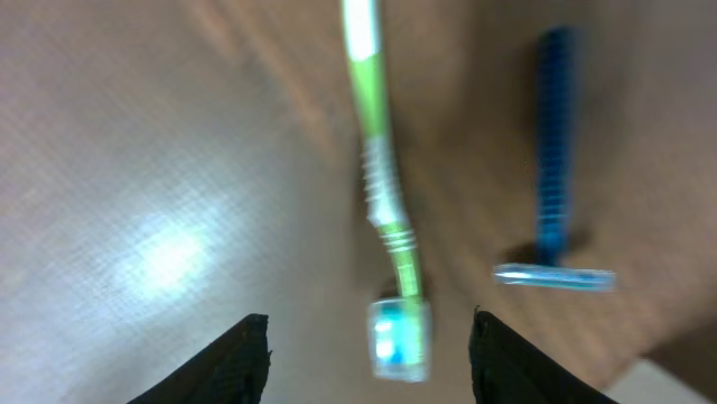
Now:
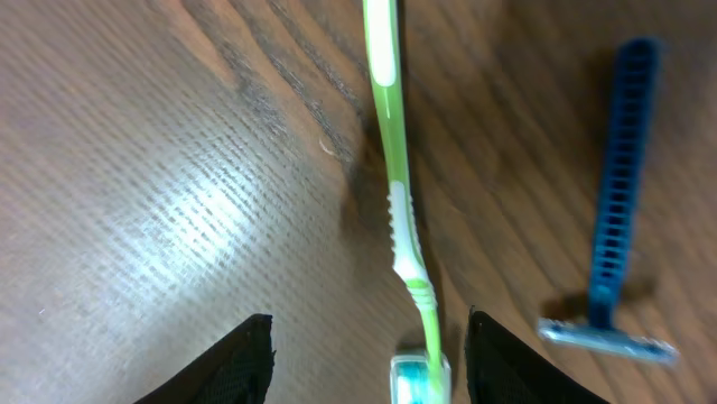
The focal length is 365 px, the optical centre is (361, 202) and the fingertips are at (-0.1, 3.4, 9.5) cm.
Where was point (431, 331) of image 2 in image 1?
[410, 271]
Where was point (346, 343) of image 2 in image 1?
[334, 288]
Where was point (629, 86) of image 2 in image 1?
[553, 63]
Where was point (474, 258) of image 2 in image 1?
[443, 210]
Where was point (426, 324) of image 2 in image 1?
[404, 265]
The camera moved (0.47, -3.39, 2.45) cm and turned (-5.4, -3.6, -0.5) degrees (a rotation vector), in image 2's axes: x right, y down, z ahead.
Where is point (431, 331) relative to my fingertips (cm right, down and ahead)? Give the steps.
Match in image 1: (410, 271)
Lens distortion: small
Without the rotation = (410, 271) rotated by (5.4, 3.6, 0.5) degrees = (432, 237)
Shift in y = 237 − 331 = -94 px
Pixels from centre = 237 − 202 = 35 px
Depth = (focal length × move down − pixels from centre × move ahead) ÷ shift = (365 × (-3.39) − 35 × 2.45) ÷ (-94) = (-1237.35 − 85.75) ÷ (-94) = -1323.1 ÷ (-94) = 14.1 cm
Right of the camera = (x − centre x) × depth ÷ focal length = (431 − 361) × 14.1 ÷ 365 = 2.7 cm
Down from the camera = (y − centre y) × depth ÷ focal length = (331 − 202) × 14.1 ÷ 365 = 5.0 cm
Offset = (right, down, depth) − fingertips = (2.7, 5.0, 14.1) − (-0.1, 3.4, 9.5) = (2.8, 1.6, 4.6) cm
Would the fingertips close on that exact spot? no
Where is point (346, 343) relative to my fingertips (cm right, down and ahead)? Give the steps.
Match in image 1: (334, 288)
Lens distortion: small
Without the rotation = (334, 288) rotated by (5.4, 3.6, 0.5) degrees = (357, 252)
Shift in y = 252 − 343 = -91 px
Pixels from centre = 252 − 202 = 50 px
Depth = (focal length × move down − pixels from centre × move ahead) ÷ shift = (365 × (-3.39) − 50 × 2.45) ÷ (-91) = (-1237.35 − 122.5) ÷ (-91) = -1359.85 ÷ (-91) = 14.9 cm
Right of the camera = (x − centre x) × depth ÷ focal length = (346 − 361) × 14.9 ÷ 365 = -0.6 cm
Down from the camera = (y − centre y) × depth ÷ focal length = (343 − 202) × 14.9 ÷ 365 = 5.8 cm
Offset = (right, down, depth) − fingertips = (-0.6, 5.8, 14.9) − (-0.1, 3.4, 9.5) = (-0.5, 2.4, 5.4) cm
Would the fingertips close on that exact spot? no
